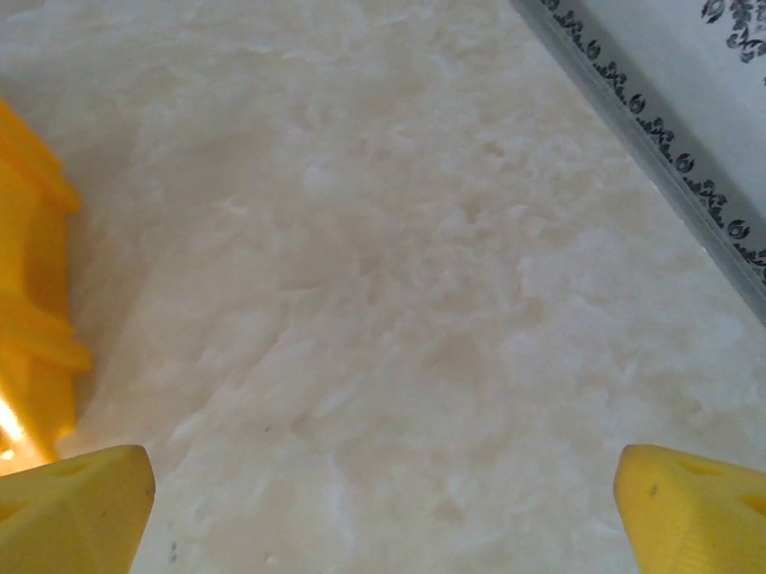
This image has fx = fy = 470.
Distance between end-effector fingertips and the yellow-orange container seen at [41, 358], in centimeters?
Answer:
~16.3cm
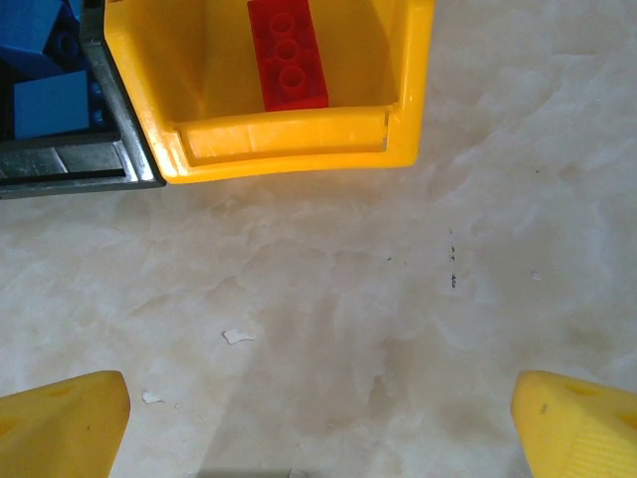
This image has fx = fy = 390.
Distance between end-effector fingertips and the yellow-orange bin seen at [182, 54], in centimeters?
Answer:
~17.6cm
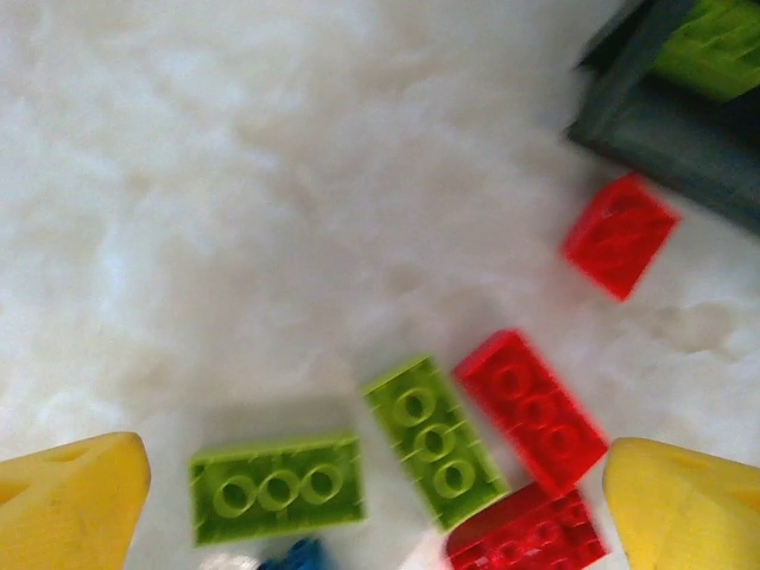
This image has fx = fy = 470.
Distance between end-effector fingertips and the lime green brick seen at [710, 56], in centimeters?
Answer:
~24.1cm
